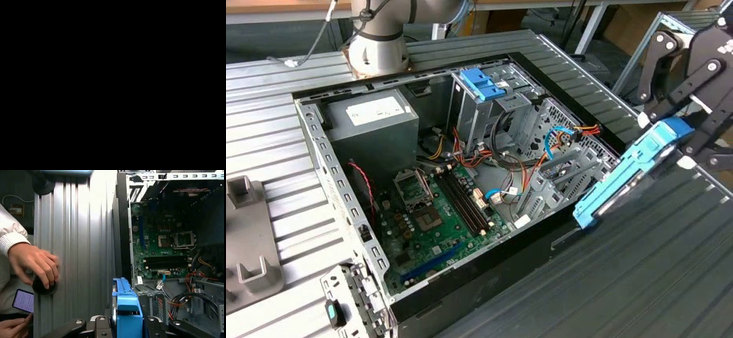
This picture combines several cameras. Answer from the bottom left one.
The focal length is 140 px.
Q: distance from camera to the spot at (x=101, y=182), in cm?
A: 46.5
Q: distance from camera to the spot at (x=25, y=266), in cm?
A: 38.0
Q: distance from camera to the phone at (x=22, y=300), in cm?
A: 57.6
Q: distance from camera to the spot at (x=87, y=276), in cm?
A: 45.0
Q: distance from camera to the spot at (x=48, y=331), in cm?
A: 43.7
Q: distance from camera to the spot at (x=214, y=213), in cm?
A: 35.6
